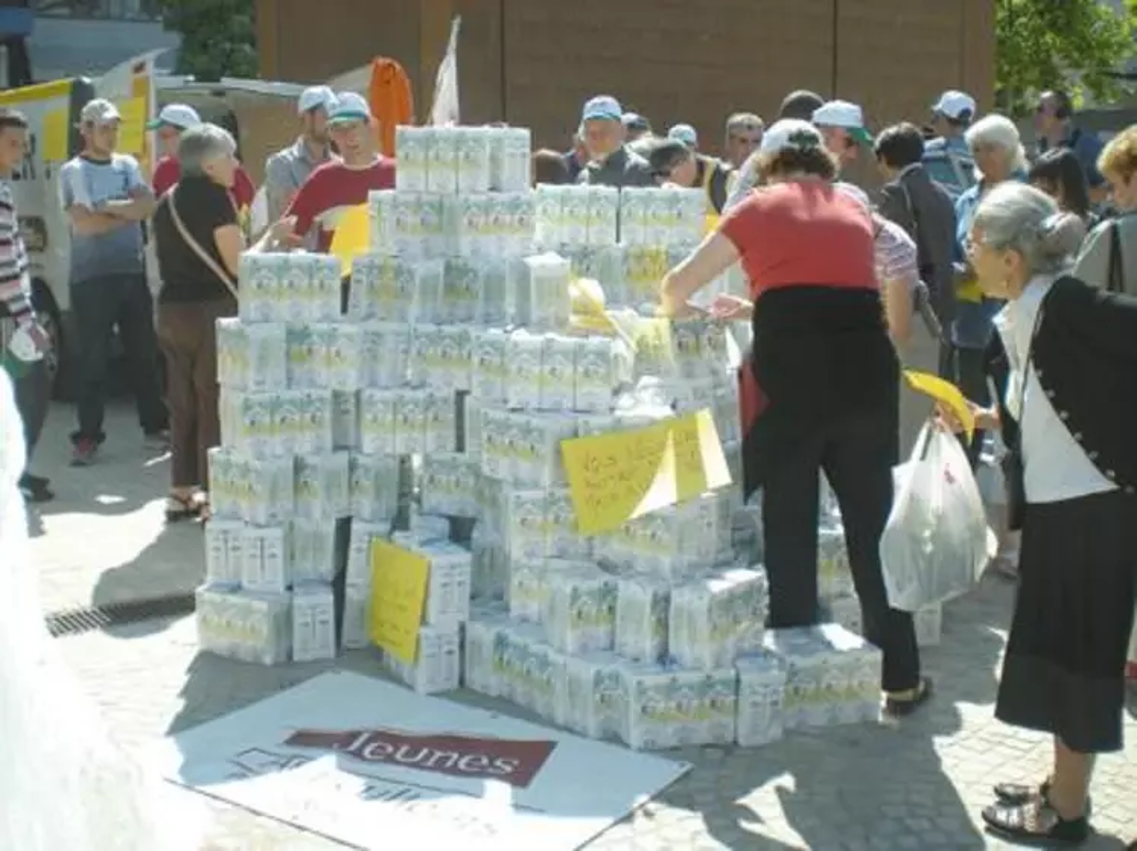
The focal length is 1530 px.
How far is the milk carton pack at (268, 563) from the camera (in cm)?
571.9
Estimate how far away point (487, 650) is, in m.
5.37
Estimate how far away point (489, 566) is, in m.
5.59
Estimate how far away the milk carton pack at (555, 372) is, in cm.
516.8
